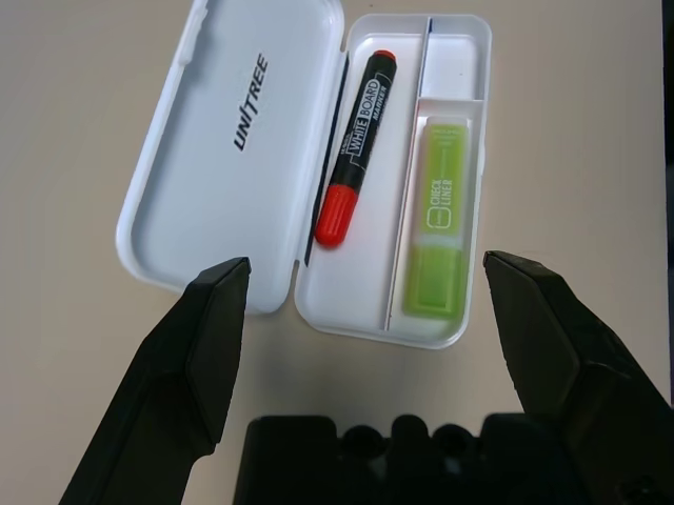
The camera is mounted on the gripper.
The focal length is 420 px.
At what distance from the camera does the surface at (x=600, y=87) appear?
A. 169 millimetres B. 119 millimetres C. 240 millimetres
C
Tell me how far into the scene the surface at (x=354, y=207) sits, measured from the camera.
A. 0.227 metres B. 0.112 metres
A
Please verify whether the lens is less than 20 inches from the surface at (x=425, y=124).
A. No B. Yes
B
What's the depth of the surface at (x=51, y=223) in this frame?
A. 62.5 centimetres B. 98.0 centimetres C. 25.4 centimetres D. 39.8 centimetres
C
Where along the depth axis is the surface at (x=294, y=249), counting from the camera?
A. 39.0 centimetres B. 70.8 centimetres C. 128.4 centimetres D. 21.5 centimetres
D
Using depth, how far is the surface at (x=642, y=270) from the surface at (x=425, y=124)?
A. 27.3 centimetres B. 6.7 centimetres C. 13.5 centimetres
C
